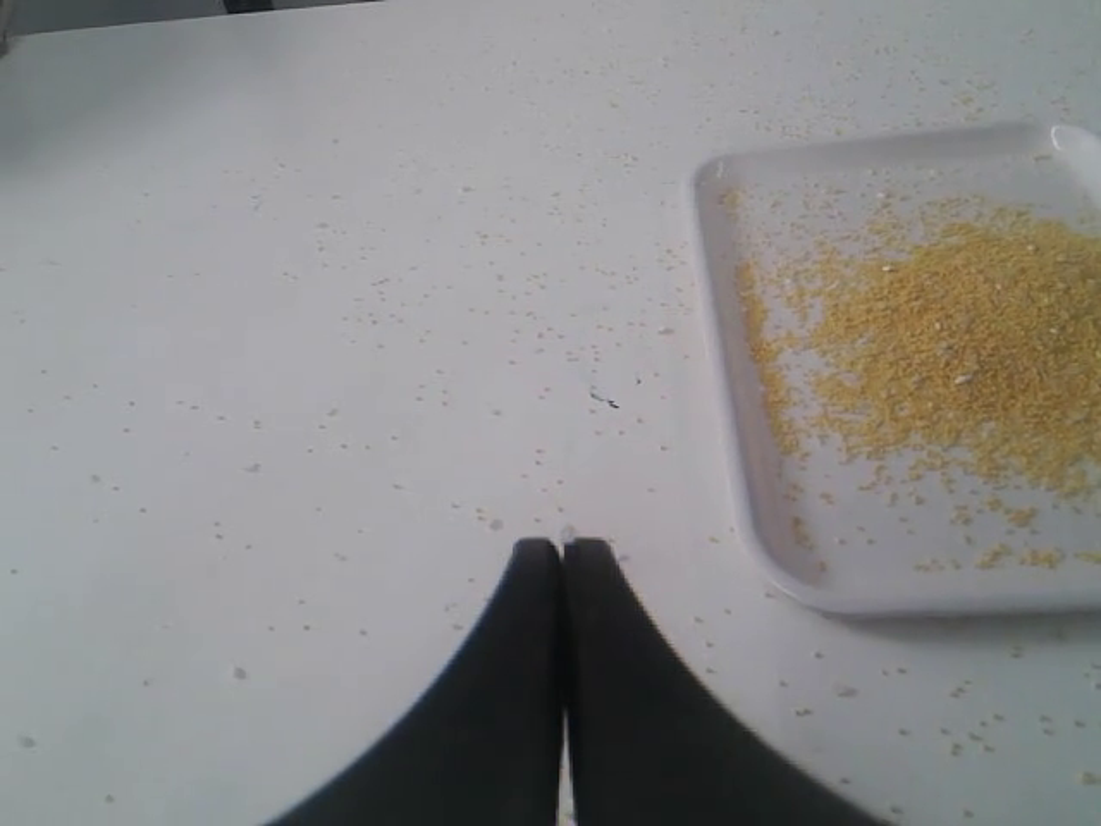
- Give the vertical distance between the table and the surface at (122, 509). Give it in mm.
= 0
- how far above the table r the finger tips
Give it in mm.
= 130
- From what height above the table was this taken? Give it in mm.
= 236
